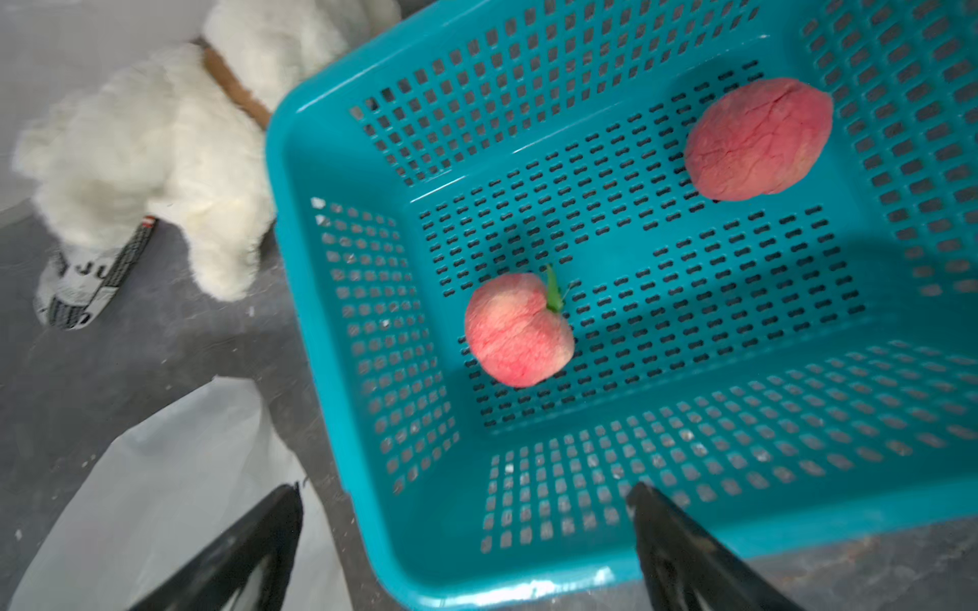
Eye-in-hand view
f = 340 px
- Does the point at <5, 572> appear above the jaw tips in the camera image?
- No.
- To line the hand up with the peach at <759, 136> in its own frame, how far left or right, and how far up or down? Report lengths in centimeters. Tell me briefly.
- It's 14.9 cm to the right and 8.2 cm up.
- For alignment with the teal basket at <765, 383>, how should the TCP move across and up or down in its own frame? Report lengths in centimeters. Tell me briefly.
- Go 17.5 cm to the right and 4.2 cm down.
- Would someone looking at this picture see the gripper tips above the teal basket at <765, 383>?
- No.
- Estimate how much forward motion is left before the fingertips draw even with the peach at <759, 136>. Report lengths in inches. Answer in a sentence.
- The fingertips would draw even with the peach at <759, 136> after a forward move of 5.3 in.
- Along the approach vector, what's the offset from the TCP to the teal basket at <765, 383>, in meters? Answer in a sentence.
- The fingertips would draw even with the teal basket at <765, 383> after a forward move of 0.103 m.
